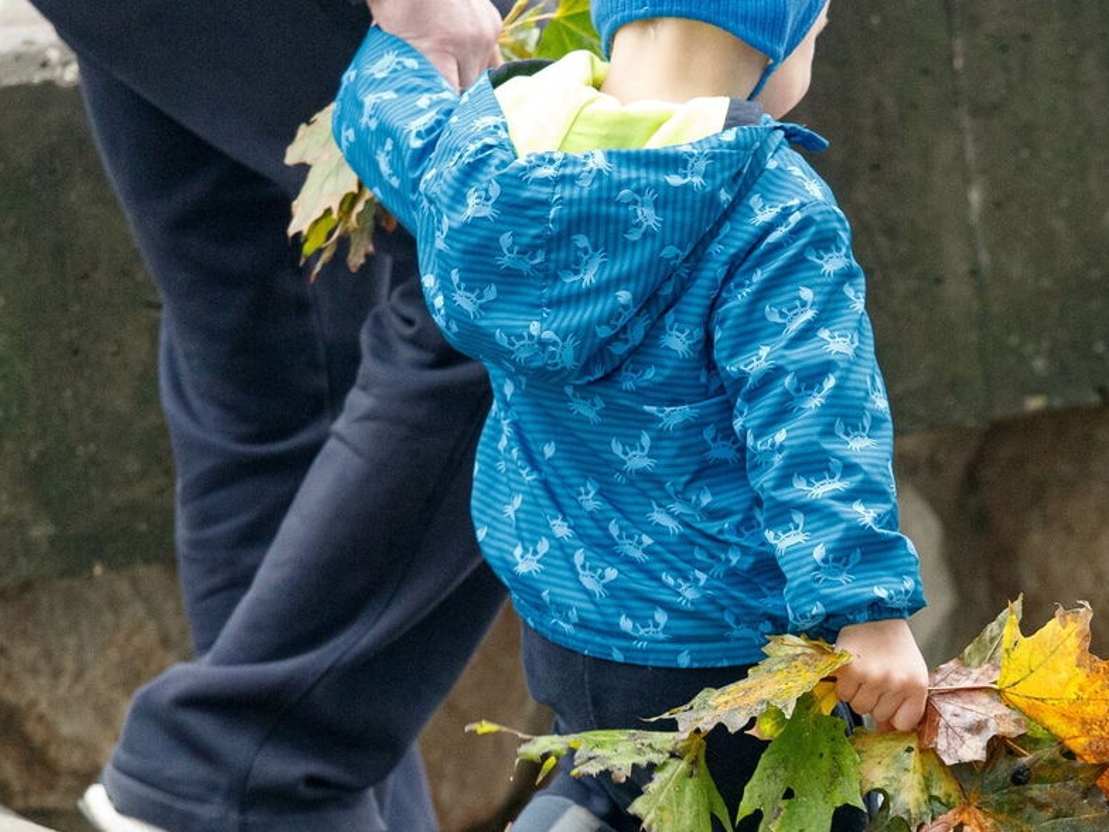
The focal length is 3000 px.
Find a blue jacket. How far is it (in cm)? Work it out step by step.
Position in the image: (649, 372)
Edge pixels: (389, 34), (835, 633)
Size in pixels = sqrt((835 - 389)^2 + (633 - 34)^2) = 747 px
Physical size ≈ 50.6 cm
Depth = focal length * physical size / size in pixels = 3000 * 50.6 / 747 = 203.2 cm
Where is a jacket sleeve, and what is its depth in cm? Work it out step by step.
Position in the image: (815, 425)
Edge pixels: (778, 225), (855, 620)
Size in pixels = sqrt((855 - 778)^2 + (620 - 225)^2) = 402 px
Physical size ≈ 26.6 cm
Depth = focal length * physical size / size in pixels = 3000 * 26.6 / 402 = 198.5 cm
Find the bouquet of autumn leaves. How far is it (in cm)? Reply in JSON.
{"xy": [954, 800], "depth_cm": 202.6}
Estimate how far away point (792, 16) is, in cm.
203.8
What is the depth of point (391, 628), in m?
2.393
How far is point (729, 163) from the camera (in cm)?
198.8
